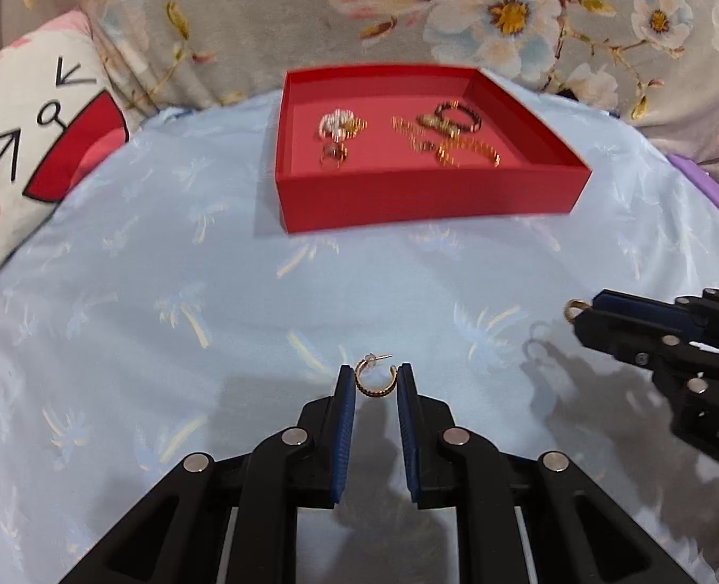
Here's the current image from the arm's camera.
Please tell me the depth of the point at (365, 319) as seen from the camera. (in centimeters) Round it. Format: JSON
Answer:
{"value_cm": 17}
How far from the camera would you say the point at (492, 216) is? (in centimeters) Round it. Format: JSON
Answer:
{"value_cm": 23}
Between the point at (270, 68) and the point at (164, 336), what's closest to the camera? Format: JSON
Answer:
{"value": "point at (164, 336)"}
